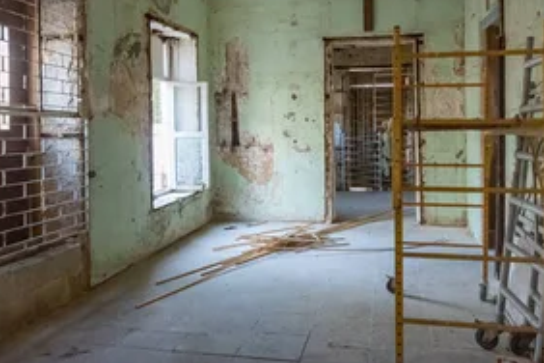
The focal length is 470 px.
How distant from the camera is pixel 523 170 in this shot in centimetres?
271

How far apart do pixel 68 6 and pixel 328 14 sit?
3321mm

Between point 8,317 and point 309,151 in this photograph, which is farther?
point 309,151

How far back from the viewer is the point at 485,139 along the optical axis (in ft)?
10.3

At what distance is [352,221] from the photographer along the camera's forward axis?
6.11 m

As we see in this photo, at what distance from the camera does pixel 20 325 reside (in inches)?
118

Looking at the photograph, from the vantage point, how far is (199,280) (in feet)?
12.6

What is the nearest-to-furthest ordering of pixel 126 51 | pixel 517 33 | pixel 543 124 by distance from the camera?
pixel 543 124 → pixel 517 33 → pixel 126 51

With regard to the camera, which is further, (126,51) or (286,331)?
(126,51)

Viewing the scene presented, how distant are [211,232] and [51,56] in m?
2.80

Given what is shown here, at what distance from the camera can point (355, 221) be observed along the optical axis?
607cm

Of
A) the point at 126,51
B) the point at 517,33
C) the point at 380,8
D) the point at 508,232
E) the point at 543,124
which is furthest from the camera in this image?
the point at 380,8

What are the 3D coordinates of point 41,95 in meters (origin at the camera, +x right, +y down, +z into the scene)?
(-1.55, -0.59, 3.16)

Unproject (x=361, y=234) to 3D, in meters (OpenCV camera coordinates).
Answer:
(1.01, 0.56, 5.36)

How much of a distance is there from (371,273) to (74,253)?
7.53 feet

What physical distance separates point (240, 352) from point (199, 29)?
4.18m

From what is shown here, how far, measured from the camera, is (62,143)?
11.4 ft

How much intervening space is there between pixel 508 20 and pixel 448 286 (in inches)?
82.4

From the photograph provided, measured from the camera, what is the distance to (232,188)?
20.3ft

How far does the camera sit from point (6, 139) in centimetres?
300

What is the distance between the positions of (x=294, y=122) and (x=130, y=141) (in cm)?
243

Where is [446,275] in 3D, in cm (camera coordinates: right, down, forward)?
(141, 73, 388)

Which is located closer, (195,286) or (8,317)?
(8,317)
